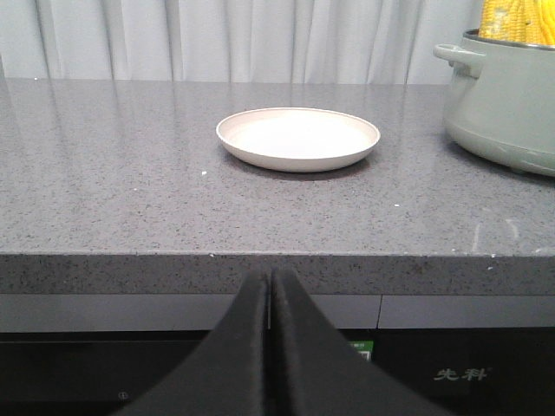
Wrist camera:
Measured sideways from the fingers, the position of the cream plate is 0.8 inches to the right.
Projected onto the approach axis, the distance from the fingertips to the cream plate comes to 17.2 inches.
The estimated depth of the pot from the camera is 17.5 inches.
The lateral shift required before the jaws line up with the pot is 9.6 inches to the right.
